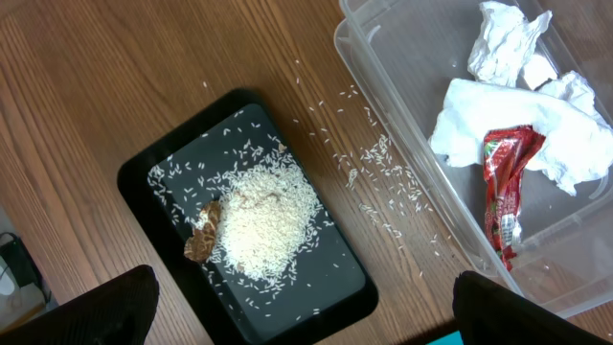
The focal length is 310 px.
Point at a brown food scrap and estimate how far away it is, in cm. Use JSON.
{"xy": [201, 242], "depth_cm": 34.8}
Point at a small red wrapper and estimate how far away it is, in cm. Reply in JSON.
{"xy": [511, 145], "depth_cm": 29.5}
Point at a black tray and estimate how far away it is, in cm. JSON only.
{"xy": [339, 292], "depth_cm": 36.0}
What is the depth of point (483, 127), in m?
0.302
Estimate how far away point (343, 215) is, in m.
0.354
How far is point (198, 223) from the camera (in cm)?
35.2
